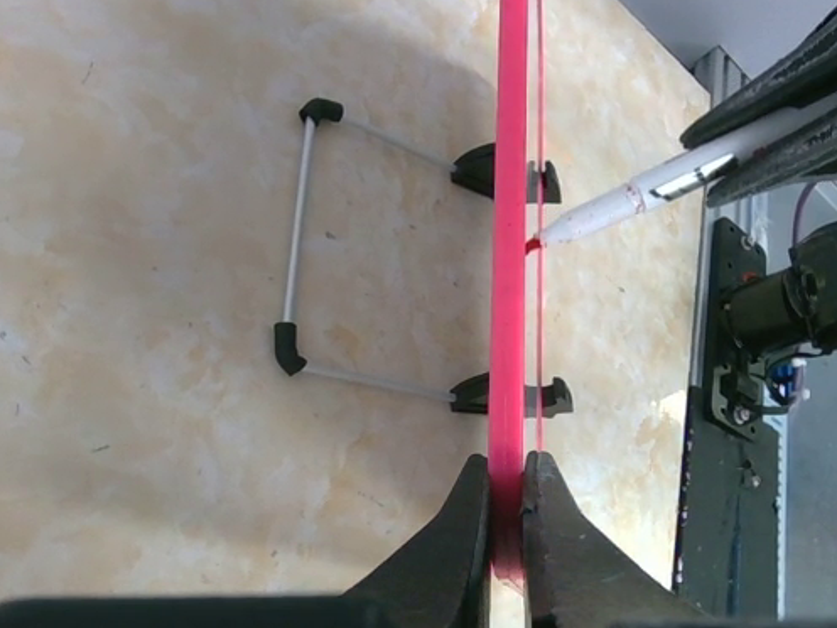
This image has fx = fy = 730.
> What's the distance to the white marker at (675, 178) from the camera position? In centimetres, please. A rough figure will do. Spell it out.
Nineteen centimetres.
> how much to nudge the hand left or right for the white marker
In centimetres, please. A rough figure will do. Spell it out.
Right four centimetres.
